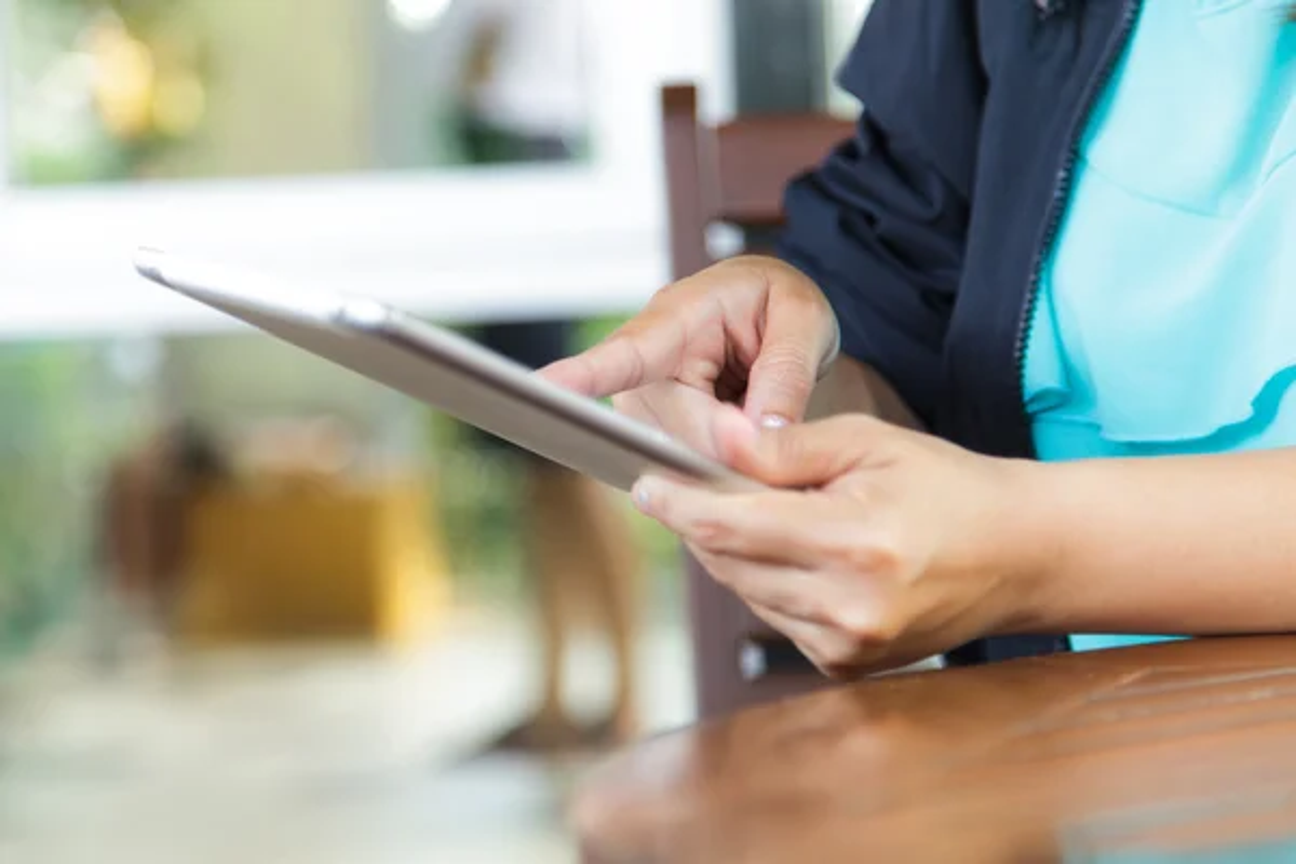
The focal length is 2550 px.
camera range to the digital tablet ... 78.6 cm
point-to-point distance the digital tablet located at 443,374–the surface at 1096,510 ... 29.6 cm
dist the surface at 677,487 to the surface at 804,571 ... 5.7 cm
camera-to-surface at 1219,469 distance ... 100.7 cm
